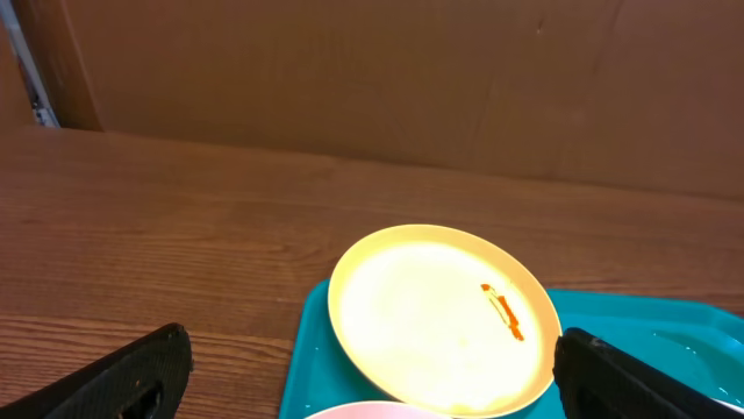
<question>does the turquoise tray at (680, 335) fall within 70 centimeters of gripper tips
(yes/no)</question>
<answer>Yes</answer>
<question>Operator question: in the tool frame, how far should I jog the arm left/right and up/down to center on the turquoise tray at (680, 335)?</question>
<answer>Right 27.9 centimeters, then down 17.9 centimeters</answer>
